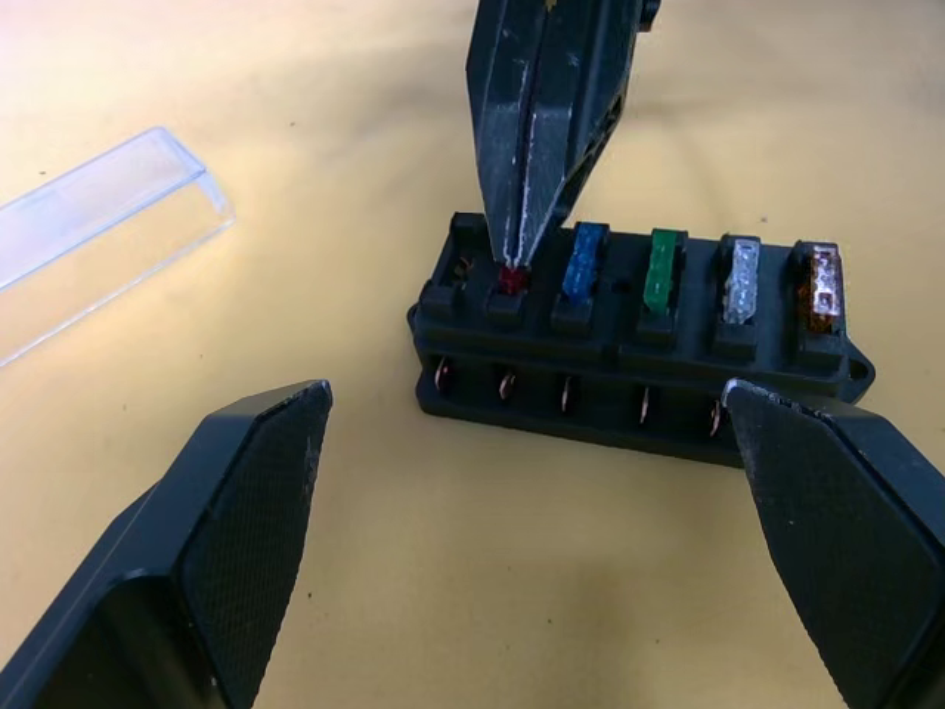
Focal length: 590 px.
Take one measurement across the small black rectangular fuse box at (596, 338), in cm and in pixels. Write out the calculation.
Real size ≈ 10.8 cm
Endpoints: (410, 323), (869, 362)
Apparent size = √((869 - 410)² + (362 - 323)²) = 461 px
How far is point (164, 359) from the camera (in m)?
0.17
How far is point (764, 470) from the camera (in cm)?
9.0
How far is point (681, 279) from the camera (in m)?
0.13
